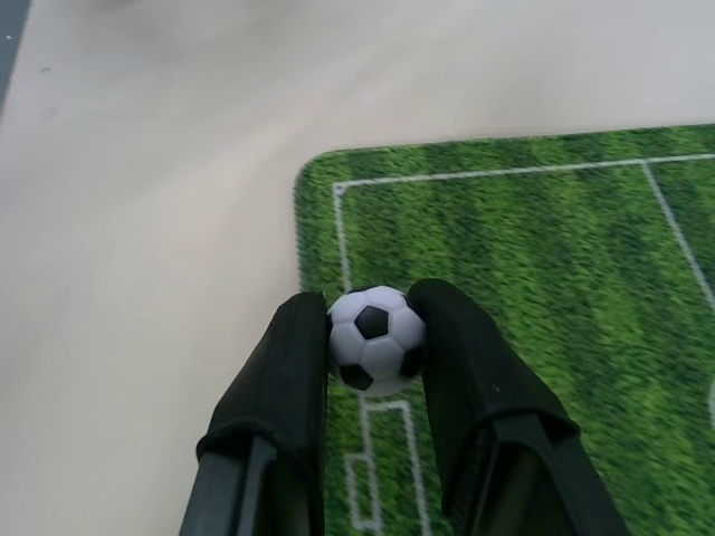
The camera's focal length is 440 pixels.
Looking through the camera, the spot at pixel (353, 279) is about 13 cm away.
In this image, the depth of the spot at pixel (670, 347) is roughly 12 cm.
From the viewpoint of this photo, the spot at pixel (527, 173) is 14 cm away.
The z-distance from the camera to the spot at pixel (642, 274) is 13 cm.
